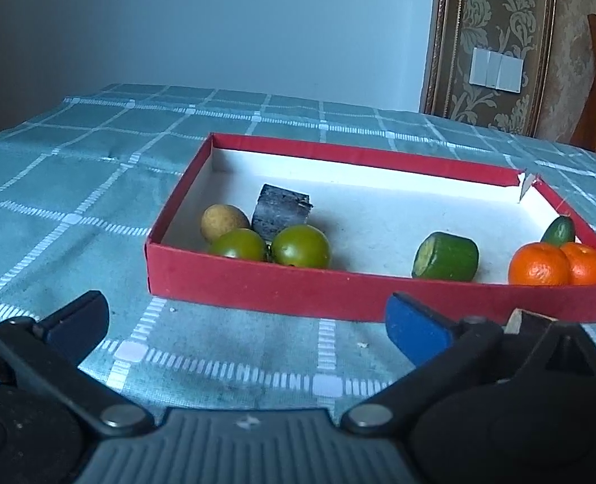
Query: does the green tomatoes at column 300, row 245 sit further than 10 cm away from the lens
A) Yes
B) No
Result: A) Yes
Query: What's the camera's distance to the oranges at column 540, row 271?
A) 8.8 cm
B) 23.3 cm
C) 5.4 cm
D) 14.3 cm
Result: B) 23.3 cm
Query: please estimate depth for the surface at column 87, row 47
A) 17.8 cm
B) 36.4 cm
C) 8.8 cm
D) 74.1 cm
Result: D) 74.1 cm
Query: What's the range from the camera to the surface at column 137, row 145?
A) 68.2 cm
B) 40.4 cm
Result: B) 40.4 cm
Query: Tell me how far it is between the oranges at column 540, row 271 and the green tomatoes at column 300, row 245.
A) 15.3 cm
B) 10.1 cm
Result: A) 15.3 cm
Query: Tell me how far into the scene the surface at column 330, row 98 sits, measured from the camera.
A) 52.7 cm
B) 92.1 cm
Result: B) 92.1 cm
